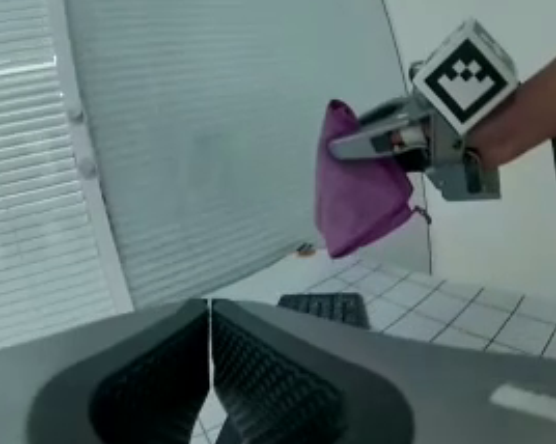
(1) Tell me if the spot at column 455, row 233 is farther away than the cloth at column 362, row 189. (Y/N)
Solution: Y.
